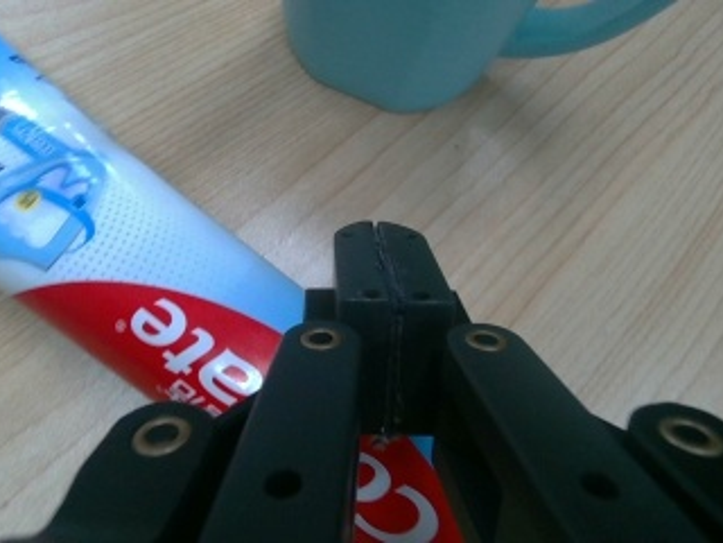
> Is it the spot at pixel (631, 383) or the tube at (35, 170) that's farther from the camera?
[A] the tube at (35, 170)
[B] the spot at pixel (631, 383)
[B] the spot at pixel (631, 383)
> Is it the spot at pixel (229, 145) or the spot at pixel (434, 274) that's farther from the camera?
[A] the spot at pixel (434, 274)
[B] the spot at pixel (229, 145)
[B] the spot at pixel (229, 145)
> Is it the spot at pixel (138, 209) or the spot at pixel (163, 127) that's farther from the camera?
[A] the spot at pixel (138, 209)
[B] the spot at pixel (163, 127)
[B] the spot at pixel (163, 127)
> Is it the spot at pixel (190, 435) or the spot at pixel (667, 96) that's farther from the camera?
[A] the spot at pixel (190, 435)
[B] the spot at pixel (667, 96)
[B] the spot at pixel (667, 96)
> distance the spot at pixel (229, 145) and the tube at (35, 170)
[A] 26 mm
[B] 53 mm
[B] 53 mm
